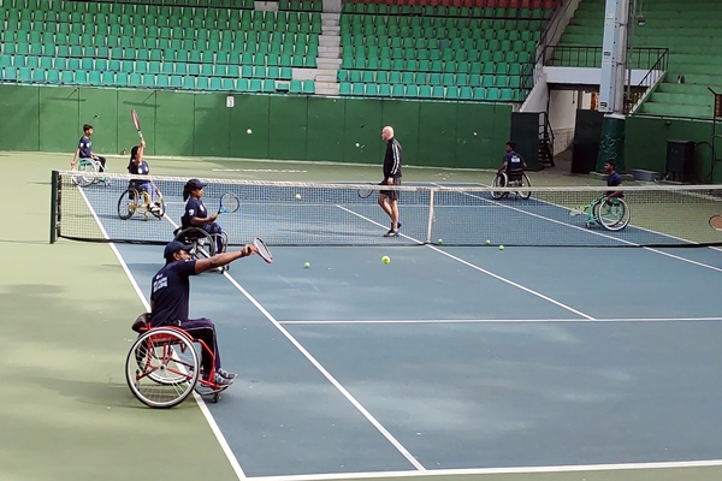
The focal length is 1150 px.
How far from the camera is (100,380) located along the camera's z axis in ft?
33.6

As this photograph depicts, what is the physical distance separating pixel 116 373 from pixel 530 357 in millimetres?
4156

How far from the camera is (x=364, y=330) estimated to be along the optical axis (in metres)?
12.7

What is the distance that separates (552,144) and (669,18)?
5.49 meters

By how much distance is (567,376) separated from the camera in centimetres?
1101

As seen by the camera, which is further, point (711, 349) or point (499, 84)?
point (499, 84)

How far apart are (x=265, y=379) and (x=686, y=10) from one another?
1179 inches

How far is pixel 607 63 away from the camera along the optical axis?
31.9 m

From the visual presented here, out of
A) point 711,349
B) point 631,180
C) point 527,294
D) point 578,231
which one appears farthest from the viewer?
point 631,180

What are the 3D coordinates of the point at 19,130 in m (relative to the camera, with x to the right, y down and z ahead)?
(-10.29, -3.32, 34.53)

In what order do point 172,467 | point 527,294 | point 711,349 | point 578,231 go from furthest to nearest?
point 578,231, point 527,294, point 711,349, point 172,467

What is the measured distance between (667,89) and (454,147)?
21.9 feet

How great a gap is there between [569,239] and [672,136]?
12.4 m

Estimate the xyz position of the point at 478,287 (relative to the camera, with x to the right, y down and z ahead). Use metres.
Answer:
(1.60, 0.65, 15.58)

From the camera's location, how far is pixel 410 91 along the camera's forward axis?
121 feet

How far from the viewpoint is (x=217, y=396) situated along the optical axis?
9.70 m

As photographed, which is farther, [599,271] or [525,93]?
[525,93]

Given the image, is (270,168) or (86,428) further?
(270,168)

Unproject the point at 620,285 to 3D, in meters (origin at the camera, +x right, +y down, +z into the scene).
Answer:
(3.66, 0.64, 16.14)

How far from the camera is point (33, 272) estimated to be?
49.8 feet

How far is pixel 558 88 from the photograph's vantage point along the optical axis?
37719mm

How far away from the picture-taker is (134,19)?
37562 millimetres

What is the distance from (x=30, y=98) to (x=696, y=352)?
26.3 metres
